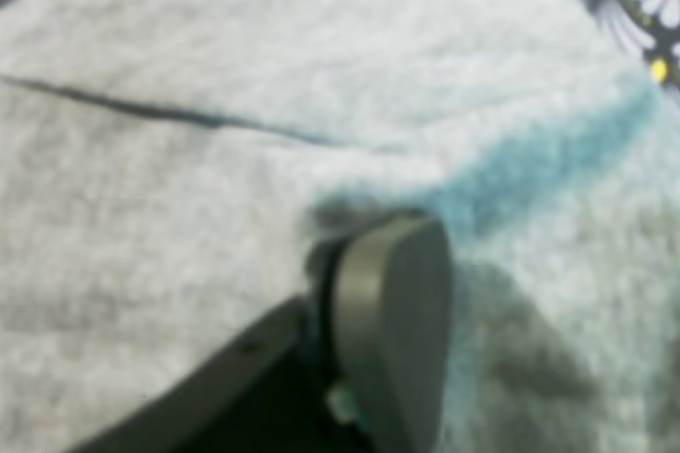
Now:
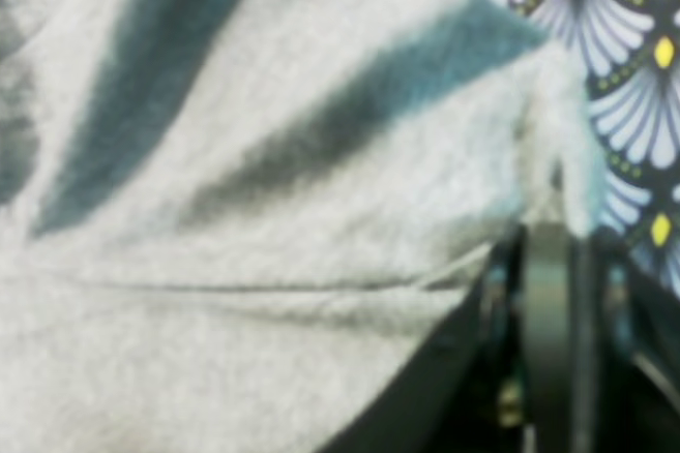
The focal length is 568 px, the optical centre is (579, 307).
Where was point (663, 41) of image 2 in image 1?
out of view
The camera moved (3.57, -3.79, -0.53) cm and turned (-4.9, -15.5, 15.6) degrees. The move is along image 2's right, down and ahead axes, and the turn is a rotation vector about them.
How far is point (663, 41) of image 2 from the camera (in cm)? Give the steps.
In image 1: out of view, so can't triangulate
Depth by eye ≈ 12.3 cm
